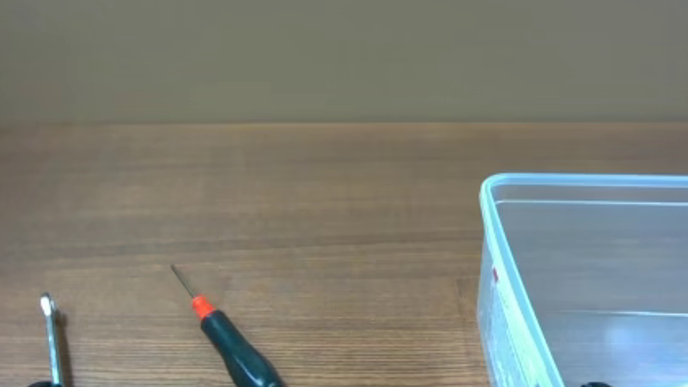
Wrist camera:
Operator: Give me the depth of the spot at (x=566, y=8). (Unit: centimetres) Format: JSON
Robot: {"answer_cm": 57.1}
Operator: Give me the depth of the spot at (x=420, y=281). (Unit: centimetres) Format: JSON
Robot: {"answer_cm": 38.2}
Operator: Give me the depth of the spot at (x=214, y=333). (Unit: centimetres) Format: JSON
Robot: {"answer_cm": 31.7}
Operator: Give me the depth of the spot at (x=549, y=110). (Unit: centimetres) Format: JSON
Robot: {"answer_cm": 62.9}
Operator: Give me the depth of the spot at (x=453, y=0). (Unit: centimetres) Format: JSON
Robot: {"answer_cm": 56.6}
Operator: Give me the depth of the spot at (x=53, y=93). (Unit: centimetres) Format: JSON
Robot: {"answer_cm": 61.0}
